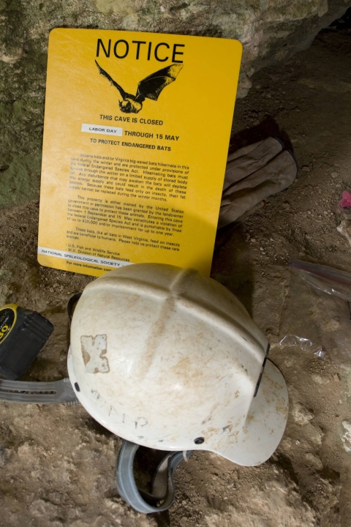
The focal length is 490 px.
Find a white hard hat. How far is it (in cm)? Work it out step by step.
Location: (175, 364)
Endpoints: (81, 298), (281, 437)
Span in the image = √((281 - 81)² + (437 - 298)²) = 244 px
Real span ≈ 27.5 cm
Depth = focal length · real span / span in the image = 490 · 27.5 / 244 = 55.2 cm
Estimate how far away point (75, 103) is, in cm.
71.1
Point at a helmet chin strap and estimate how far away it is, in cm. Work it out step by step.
Location: (157, 482)
Endpoints: (117, 464), (175, 495)
Span in the image = √((175 - 117)² + (495 - 464)²) = 66 px
Real span ≈ 8.4 cm
Depth = focal length · real span / span in the image = 490 · 8.4 / 66 = 62.4 cm
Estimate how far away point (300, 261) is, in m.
0.763
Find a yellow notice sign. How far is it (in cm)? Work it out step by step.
Location: (134, 148)
Endpoints: (106, 271), (159, 34)
Span in the image = √((159 - 106)² + (271 - 34)²) = 243 px
Real span ≈ 34.8 cm
Depth = focal length · real span / span in the image = 490 · 34.8 / 243 = 70.2 cm
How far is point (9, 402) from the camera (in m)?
0.681
